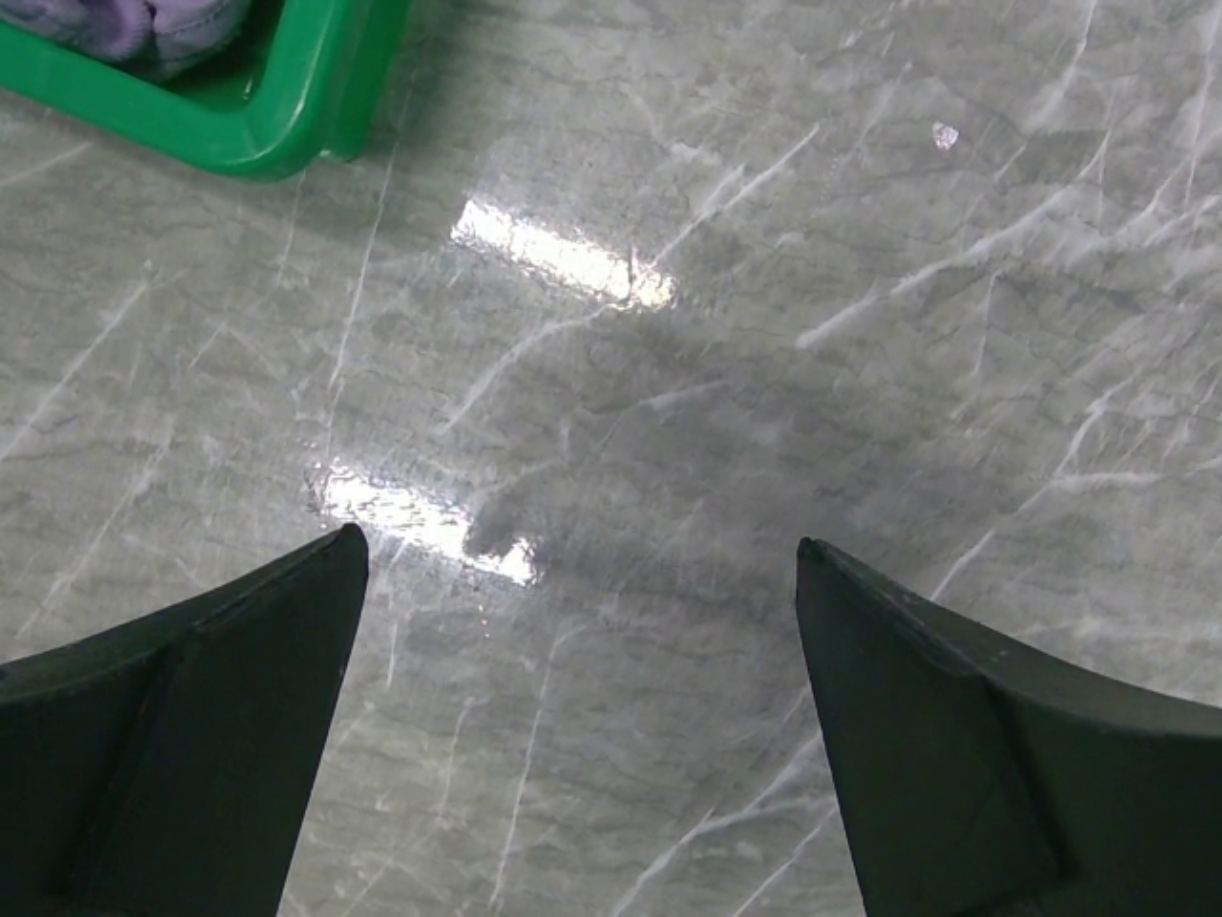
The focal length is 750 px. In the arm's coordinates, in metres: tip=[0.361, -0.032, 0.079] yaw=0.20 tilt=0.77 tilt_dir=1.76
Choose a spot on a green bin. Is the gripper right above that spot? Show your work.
Green bin: at (287, 96)
Spot straight below the gripper: (589, 499)
Offset right in the picture ≈ -0.057 m
Offset up in the picture ≈ 0.088 m
Picture right, in the arm's axes = (cos(yaw), sin(yaw)) = (cos(0.20), sin(0.20)) = (0.980, 0.199)
Picture up, in the arm's axes = (-sin(yaw), cos(yaw)) = (-0.199, 0.980)
Move = offset right × picture right + offset up × picture up = -0.057 × (0.980, 0.199) + 0.088 × (-0.199, 0.980) = (-0.073, 0.075) m
Target = tip + move = (0.361, -0.032) + (-0.073, 0.075) = (0.288, 0.043) m
Length of the move = √((-0.073)² + 0.075²) = 0.105 m
Lined up (within 0.02 m)? 0.105 ≥ 0.02, so no
